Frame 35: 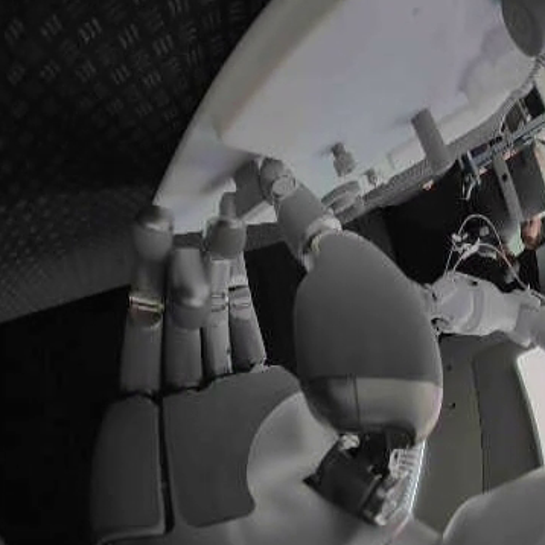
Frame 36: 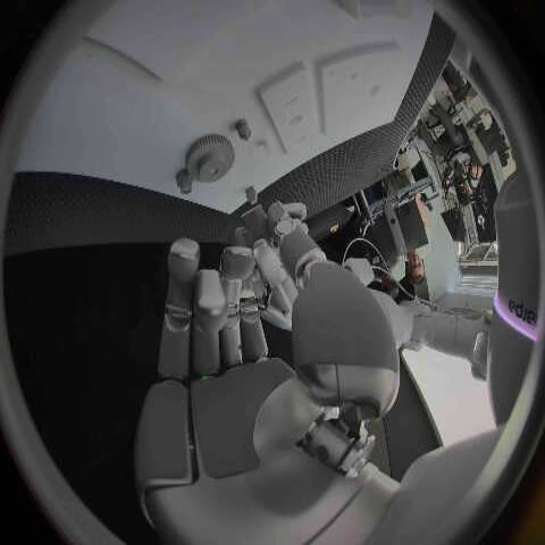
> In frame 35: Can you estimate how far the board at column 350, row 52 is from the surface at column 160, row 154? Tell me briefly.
Close to 9.0cm.
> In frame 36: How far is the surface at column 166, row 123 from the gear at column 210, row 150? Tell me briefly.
Just about 5.5cm.
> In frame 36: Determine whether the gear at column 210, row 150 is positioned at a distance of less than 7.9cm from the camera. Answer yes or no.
no
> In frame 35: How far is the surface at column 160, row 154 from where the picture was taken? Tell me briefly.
Estimated at 8.5cm.
